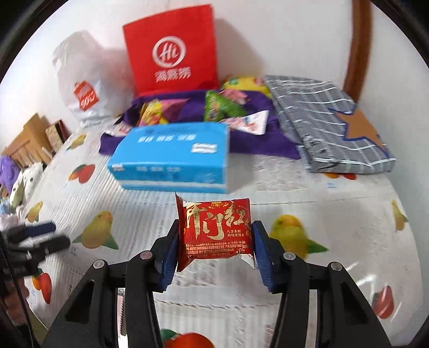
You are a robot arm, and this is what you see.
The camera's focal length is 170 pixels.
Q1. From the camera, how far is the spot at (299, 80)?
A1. 36.9 centimeters

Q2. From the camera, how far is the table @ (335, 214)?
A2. 17.8 centimeters

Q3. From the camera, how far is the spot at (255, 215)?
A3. 18.9 centimeters

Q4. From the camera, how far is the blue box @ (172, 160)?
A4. 17.4 centimeters

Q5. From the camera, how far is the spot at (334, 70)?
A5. 35.9 centimeters

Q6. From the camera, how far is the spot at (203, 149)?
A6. 17.9 centimeters

